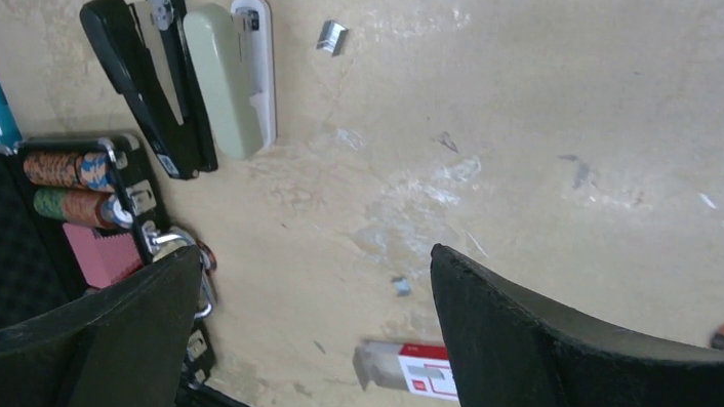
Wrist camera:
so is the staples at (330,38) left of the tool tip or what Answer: nope
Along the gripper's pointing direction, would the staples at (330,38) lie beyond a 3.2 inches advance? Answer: yep
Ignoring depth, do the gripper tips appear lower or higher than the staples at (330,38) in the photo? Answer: lower
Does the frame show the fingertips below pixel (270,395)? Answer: nope
